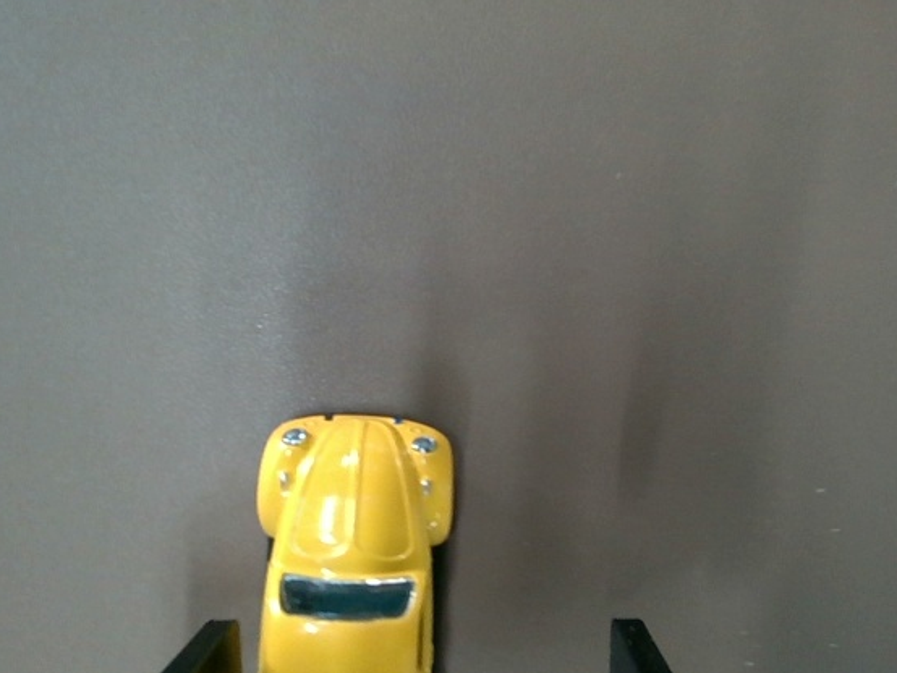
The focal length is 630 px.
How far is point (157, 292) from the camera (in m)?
0.160
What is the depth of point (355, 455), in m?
0.147
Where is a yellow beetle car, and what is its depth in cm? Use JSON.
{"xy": [350, 605], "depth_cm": 13.9}
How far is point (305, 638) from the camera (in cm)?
13.7
